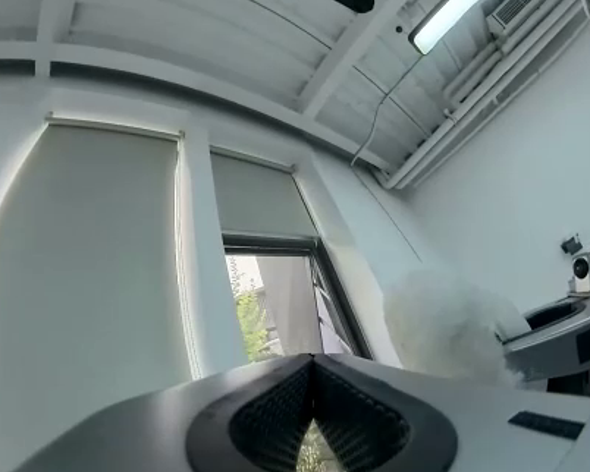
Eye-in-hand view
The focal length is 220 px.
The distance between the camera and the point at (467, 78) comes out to 150.1 cm.
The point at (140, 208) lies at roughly 79.2 cm from the camera.
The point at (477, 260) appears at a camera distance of 167.8 cm.
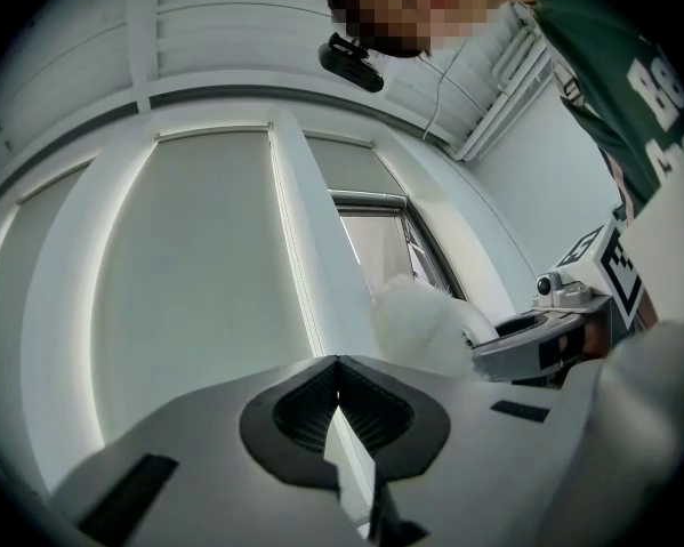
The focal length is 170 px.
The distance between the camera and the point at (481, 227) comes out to 79.2 cm.
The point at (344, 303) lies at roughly 34.4 cm from the camera.
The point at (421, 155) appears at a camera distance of 100.0 cm.
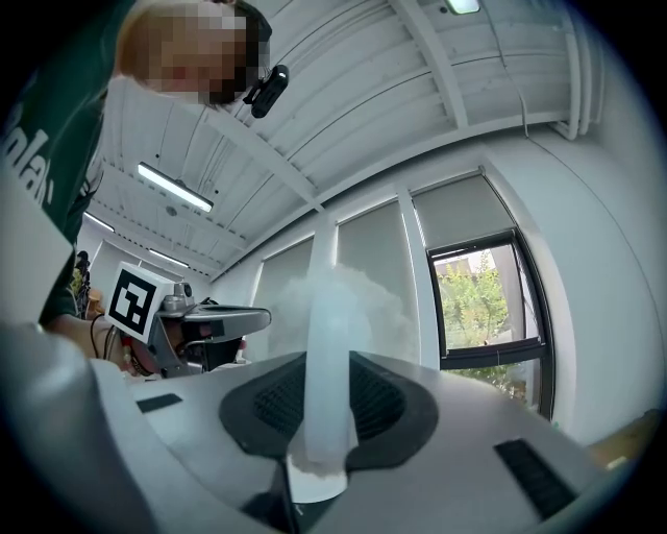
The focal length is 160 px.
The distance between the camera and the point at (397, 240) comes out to 122.4 cm.
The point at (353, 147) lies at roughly 123.6 cm from the camera.
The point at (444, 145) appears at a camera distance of 101.1 cm.
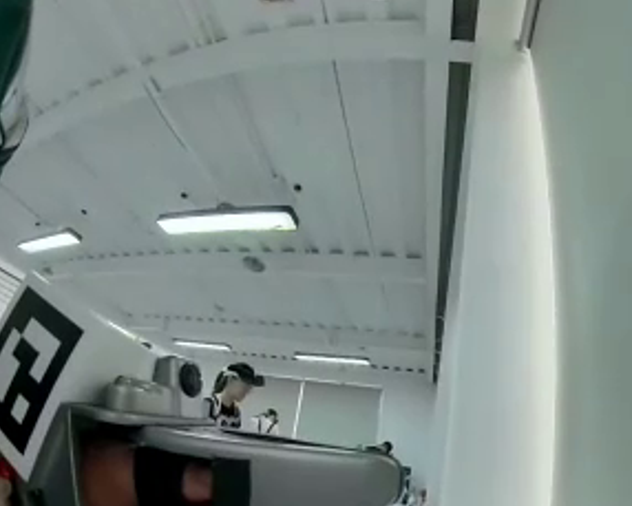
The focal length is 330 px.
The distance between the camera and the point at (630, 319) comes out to 24.6 cm.
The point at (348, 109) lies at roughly 186.0 cm from the camera.
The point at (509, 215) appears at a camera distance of 66.1 cm.
